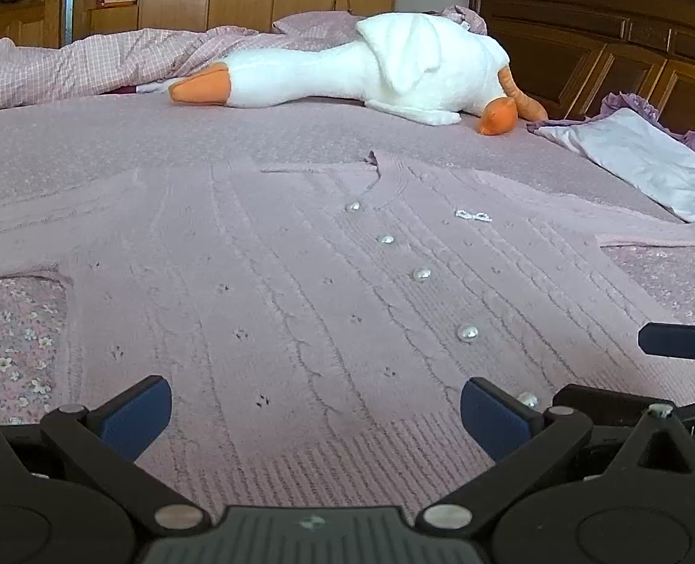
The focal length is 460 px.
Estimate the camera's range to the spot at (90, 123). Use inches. Approximately 26.0 in.
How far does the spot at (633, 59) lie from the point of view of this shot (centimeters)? Close to 115.5 cm.
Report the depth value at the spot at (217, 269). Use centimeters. 31.0 cm.
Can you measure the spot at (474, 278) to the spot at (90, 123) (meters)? Best guess: 0.674 m.
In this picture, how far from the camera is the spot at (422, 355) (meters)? It's roughly 0.262 m from the lens.
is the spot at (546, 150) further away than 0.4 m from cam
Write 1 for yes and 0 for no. 1
